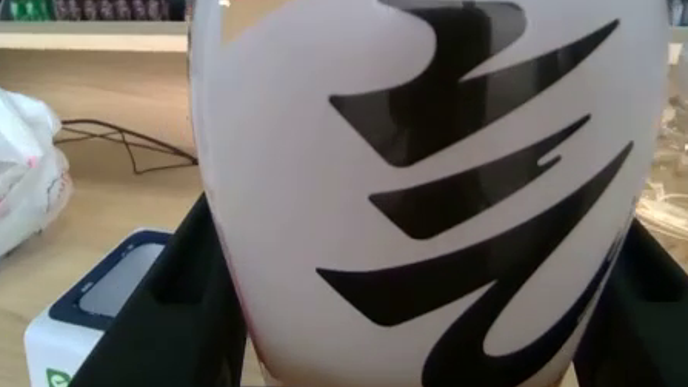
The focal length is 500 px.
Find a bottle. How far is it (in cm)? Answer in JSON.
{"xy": [424, 179], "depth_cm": 6.1}
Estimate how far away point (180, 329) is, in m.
0.07
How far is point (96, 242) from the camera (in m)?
0.48
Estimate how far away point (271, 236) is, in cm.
6.8
